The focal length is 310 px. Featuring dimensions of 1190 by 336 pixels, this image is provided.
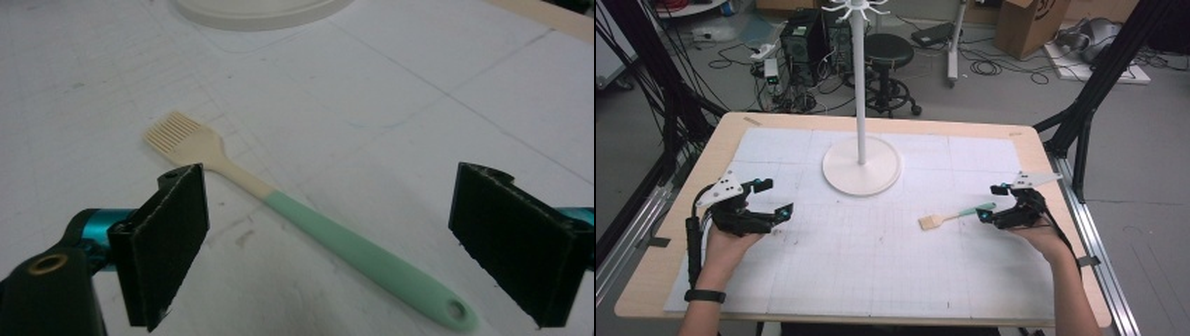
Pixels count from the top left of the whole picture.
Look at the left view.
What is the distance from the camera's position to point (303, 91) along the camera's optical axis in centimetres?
21.7

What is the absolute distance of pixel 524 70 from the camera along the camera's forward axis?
215 mm

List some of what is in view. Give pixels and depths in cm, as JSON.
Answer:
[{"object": "brush", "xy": [315, 231], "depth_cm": 14.9}]

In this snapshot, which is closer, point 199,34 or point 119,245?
point 119,245

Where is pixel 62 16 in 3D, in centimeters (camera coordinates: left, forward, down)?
(24.8, 32.0, -16.1)

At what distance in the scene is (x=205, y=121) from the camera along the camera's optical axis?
205 mm

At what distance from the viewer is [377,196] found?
0.527 ft

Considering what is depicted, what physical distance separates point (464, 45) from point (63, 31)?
1.211ft

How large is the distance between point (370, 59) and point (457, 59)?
65mm

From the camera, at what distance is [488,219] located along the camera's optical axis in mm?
83

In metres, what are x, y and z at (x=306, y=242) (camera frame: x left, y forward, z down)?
(-0.005, 0.148, 0.036)

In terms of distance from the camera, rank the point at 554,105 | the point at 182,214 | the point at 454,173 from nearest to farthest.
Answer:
the point at 182,214
the point at 454,173
the point at 554,105

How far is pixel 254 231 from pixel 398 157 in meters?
0.091

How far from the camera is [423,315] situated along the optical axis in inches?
4.90

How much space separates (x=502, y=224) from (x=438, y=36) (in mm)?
219

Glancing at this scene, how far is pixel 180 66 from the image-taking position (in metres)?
0.247

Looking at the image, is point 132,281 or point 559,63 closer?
point 132,281

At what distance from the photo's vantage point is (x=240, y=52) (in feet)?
0.833
